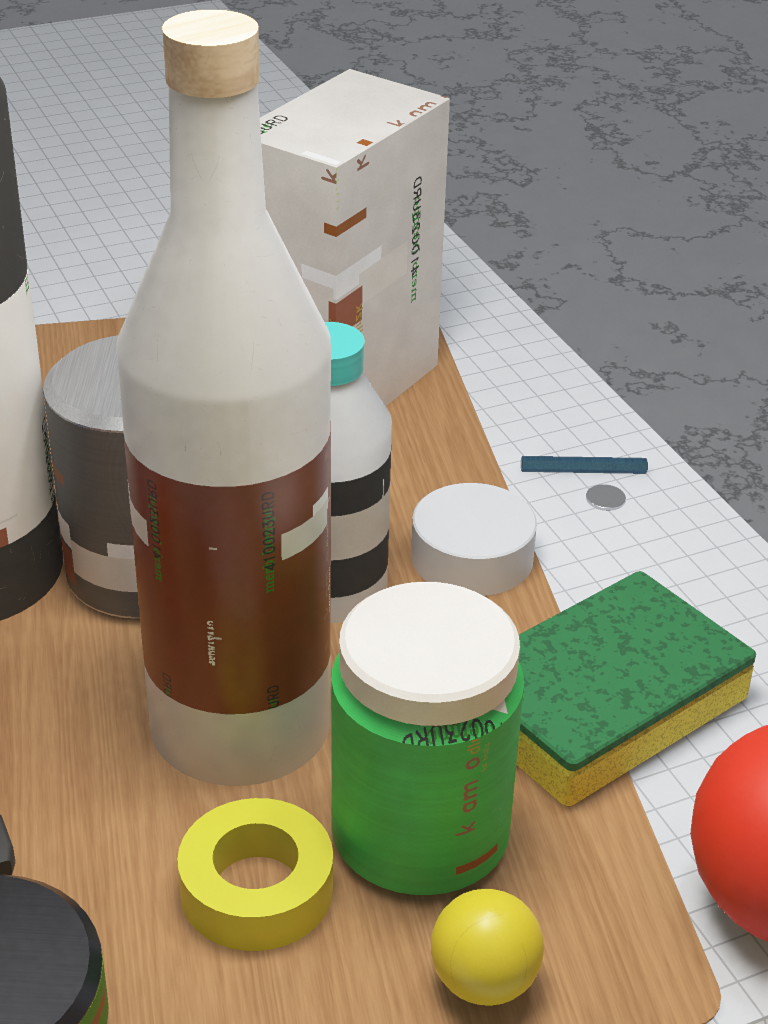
Q1. How far does the jar at (425, 737) extend at its longest?
A. 5.4 centimeters
B. 2.5 centimeters
C. 11.7 centimeters
D. 25.3 centimeters
A1. C

Q2. Tell me the width of the bottle at (227, 440) in the real world.
A. 14.6 centimeters
B. 28.8 centimeters
C. 7.4 centimeters
D. 3.7 centimeters
A2. C

Q3. Which has more distance from the camera: the sponge at (621, 684) or the jar at (425, 737)?
A. the sponge
B. the jar
A3. A

Q4. Tell me the width of the roll of tape at (263, 907) in the real world.
A. 5.6 centimeters
B. 25.4 centimeters
C. 9.3 centimeters
D. 15.4 centimeters
A4. A

Q5. gripper aperture needed for the jar at (425, 737)?
A. 13.6 centimeters
B. 3.4 centimeters
C. 1.7 centimeters
D. 6.8 centimeters
A5. D

Q6. For this image, determine the depth of the roll of tape at (263, 907).
A. 36.3 centimeters
B. 100.7 centimeters
C. 60.5 centimeters
A6. C

